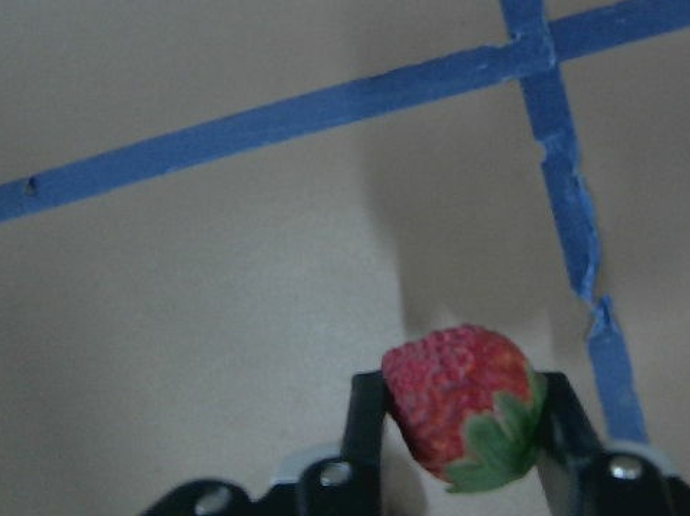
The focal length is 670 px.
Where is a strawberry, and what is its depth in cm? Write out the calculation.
Position in the image: (466, 390)
Edges: (441, 331), (503, 485)
Size in the image = √((503 − 441)² + (485 − 331)²) = 166 px
True size ≈ 3.3 cm
Depth = focal length × true size / size in the image = 670 × 3.3 / 166 = 13.3 cm
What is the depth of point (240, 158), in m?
0.171
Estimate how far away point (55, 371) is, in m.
0.191
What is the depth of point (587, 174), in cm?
16.2
